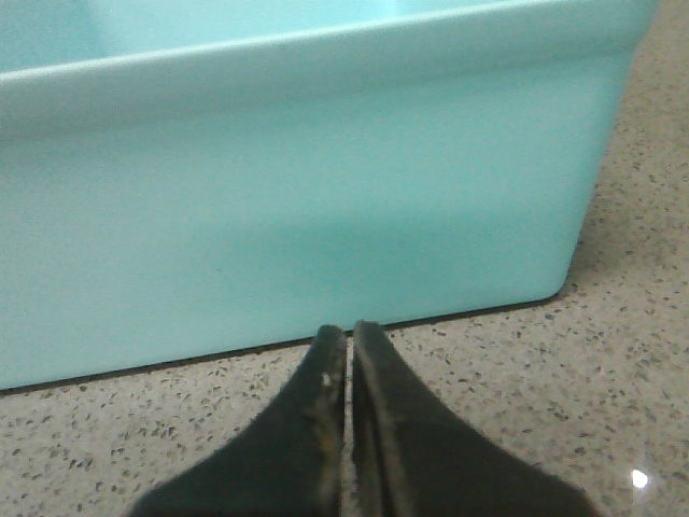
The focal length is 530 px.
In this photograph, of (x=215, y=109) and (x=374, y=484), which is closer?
(x=374, y=484)

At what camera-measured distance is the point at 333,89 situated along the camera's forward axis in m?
0.124

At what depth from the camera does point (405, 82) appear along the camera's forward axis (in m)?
0.125

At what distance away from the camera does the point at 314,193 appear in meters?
0.142

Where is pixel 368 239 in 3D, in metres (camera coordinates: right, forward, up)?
(0.007, 0.155, -0.001)

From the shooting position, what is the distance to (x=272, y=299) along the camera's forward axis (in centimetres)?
16.6

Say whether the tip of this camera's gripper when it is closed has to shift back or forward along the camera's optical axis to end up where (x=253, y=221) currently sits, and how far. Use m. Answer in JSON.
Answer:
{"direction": "forward", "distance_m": 0.029}

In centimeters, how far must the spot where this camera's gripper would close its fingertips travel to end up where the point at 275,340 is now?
6.7

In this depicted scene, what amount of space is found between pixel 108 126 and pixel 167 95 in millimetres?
16

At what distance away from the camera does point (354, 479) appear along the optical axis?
14.5 centimetres

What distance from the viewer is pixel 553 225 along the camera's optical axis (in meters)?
0.160

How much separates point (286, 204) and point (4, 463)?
0.117 metres

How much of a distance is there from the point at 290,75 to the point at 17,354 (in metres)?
0.125

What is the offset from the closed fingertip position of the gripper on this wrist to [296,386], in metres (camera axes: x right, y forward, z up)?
(-0.007, -0.032, 0.009)

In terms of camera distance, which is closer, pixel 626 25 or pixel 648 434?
pixel 626 25

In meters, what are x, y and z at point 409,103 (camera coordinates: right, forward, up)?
(0.016, 0.128, 0.032)

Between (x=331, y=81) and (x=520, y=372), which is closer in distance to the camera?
(x=331, y=81)

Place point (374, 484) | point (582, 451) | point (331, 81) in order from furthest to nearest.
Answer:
point (582, 451), point (331, 81), point (374, 484)

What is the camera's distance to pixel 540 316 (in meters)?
0.184

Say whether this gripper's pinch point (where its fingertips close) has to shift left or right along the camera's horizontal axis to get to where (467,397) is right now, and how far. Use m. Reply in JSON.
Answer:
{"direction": "right", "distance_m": 0.037}

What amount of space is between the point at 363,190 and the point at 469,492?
9.7 cm

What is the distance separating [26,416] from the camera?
17.4 centimetres

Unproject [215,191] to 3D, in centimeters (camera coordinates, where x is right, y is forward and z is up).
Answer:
(-3.3, 13.8, 1.2)

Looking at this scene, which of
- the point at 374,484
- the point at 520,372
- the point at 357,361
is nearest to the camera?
the point at 374,484

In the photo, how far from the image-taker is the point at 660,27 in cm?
42.0

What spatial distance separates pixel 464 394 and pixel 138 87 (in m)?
0.123

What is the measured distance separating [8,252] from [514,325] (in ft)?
0.506
